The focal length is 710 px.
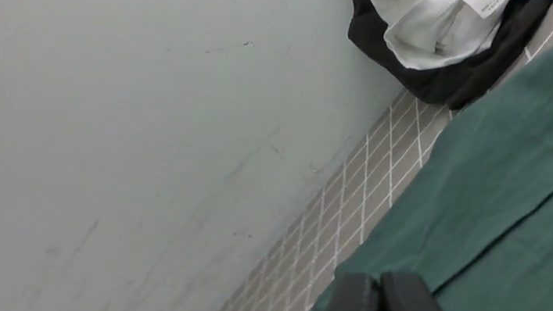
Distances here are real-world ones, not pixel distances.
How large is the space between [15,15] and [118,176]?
0.794ft

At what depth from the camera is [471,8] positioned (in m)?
0.566

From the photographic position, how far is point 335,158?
2.949 ft

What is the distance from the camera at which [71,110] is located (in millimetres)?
908

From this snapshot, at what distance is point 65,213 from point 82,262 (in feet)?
0.299

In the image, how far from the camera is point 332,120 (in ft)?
2.850

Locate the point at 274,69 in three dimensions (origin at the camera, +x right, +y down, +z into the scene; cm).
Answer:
(-0.2, -10.2, 84.3)

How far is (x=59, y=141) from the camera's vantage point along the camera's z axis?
936 mm

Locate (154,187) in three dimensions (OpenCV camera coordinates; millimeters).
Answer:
(-160, 42, 968)

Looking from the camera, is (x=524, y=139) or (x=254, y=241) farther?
(x=254, y=241)

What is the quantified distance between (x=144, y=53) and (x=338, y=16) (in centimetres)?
23.4

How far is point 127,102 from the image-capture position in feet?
2.941

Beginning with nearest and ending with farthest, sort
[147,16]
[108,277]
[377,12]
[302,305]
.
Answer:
[377,12] < [302,305] < [147,16] < [108,277]

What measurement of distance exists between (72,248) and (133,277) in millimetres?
94

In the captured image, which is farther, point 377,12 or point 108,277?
point 108,277

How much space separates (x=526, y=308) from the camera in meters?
0.389

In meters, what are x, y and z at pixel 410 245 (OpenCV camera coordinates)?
(0.103, 0.070, 0.539)

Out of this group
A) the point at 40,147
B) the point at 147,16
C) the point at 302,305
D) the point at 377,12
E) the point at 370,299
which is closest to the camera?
the point at 370,299

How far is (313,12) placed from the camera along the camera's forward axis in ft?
2.608

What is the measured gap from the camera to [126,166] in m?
0.953

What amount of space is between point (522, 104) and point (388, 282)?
40.2cm

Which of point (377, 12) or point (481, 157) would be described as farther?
point (377, 12)

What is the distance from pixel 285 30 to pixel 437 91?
0.768 feet
